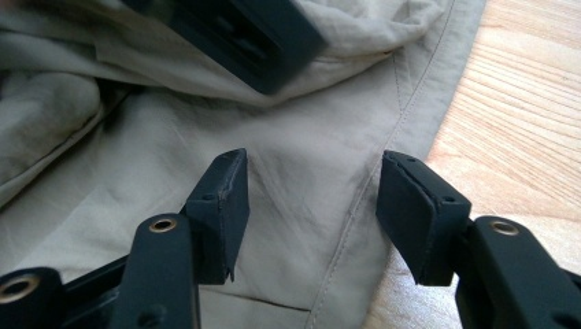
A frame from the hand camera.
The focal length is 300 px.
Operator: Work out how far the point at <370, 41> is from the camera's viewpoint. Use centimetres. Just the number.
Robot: 12.0
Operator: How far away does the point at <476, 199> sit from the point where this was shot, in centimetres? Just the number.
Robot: 11.2
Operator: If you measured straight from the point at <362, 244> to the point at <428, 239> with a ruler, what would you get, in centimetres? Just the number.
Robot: 2.4
